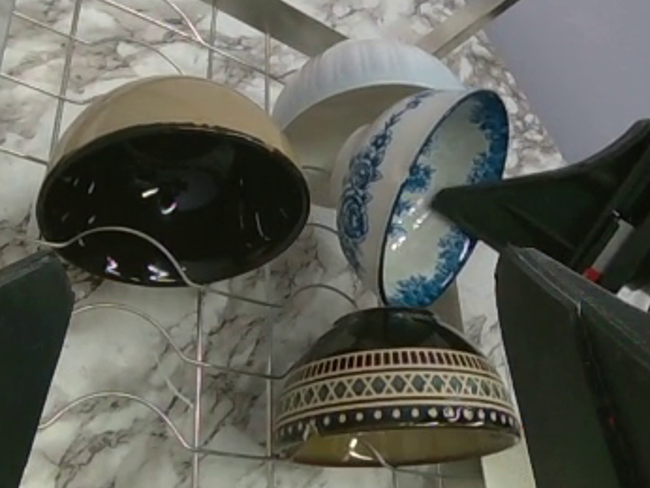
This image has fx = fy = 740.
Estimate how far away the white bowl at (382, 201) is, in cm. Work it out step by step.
True size ≈ 9.6 cm
Edge pixels: (372, 290), (448, 92)
Apparent size = √((448 - 372)² + (290 - 92)²) = 212 px
Depth = focal length · true size / apparent size = 740 · 9.6 / 212 = 33.5 cm
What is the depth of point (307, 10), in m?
0.604
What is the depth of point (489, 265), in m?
0.613
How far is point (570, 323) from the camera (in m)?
0.109
